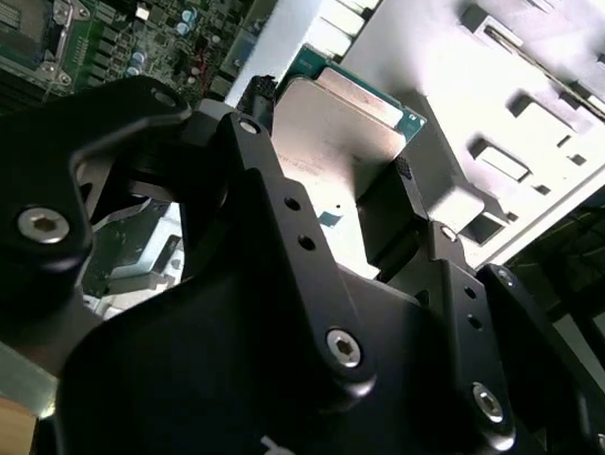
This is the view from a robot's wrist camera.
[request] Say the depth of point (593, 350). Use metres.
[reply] It's 1.316 m away.
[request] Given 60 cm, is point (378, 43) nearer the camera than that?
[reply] yes
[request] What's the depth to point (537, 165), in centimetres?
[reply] Its depth is about 40.3 cm.
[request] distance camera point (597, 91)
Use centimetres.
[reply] The camera is 35.6 cm from point (597, 91).
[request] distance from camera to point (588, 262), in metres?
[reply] Looks like 1.640 m.
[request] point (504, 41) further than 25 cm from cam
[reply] yes
